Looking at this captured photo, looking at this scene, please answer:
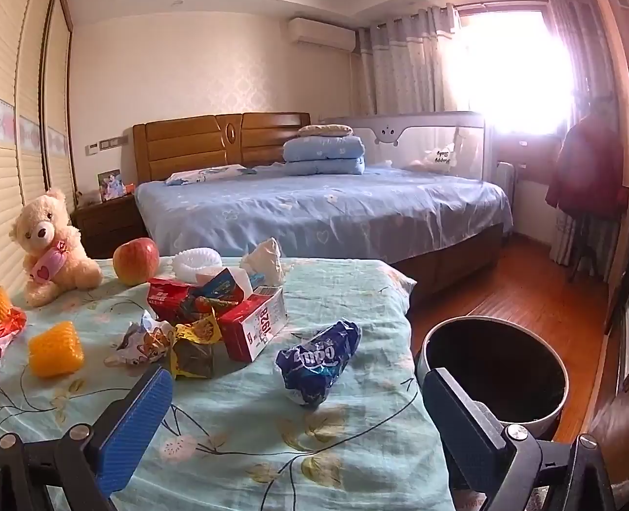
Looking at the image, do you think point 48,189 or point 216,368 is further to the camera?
point 48,189

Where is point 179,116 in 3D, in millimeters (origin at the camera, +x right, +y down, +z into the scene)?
(-1177, -1273, 2291)

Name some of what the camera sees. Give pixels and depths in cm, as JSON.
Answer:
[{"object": "red carton", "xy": [255, 323], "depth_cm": 29.6}, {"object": "blue foil wrapper", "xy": [319, 367], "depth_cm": 22.6}, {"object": "round bin", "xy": [492, 376], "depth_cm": 37.1}]

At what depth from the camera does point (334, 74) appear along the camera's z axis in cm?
305.7

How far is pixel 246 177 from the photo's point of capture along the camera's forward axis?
204.8 cm

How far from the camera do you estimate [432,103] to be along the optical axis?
8.148ft

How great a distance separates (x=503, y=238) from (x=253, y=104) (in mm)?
2609

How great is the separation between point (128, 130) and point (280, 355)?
2.665 meters

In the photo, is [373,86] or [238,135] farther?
[373,86]

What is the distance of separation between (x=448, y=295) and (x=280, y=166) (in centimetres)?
185.9

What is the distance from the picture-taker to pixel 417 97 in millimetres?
2610

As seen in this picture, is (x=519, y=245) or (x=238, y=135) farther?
(x=238, y=135)

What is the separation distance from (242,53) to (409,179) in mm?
2141

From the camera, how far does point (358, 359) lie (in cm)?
28.7

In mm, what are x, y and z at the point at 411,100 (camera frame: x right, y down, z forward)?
(1007, -1600, 2680)

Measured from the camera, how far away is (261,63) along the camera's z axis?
8.451 feet

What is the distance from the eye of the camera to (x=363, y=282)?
17.64 inches

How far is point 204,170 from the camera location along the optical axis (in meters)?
2.311
